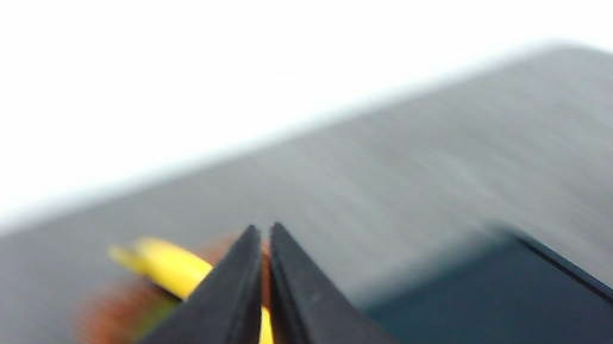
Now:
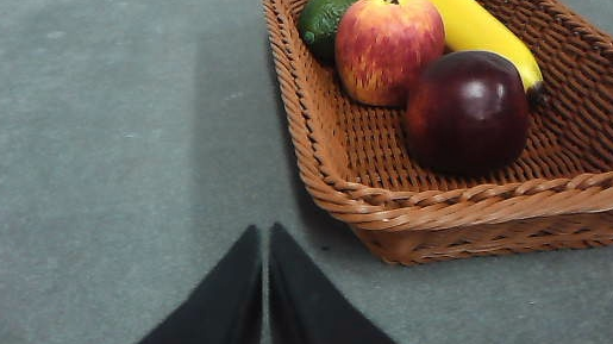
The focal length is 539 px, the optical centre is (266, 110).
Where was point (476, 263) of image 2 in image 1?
out of view
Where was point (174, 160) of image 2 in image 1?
out of view
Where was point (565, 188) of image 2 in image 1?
out of view
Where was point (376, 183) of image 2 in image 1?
out of view
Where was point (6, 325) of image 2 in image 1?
out of view
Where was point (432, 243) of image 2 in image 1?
out of view
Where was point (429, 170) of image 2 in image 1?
out of view
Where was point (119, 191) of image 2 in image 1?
out of view
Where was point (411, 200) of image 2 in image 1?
out of view
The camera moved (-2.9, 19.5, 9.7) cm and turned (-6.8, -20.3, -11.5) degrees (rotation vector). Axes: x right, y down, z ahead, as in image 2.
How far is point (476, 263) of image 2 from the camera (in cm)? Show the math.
Same point in image 1: out of view, so can't triangulate
Depth ≈ 26.0 cm
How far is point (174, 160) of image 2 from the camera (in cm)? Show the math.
Same point in image 1: out of view, so can't triangulate
Depth ≈ 34.1 cm
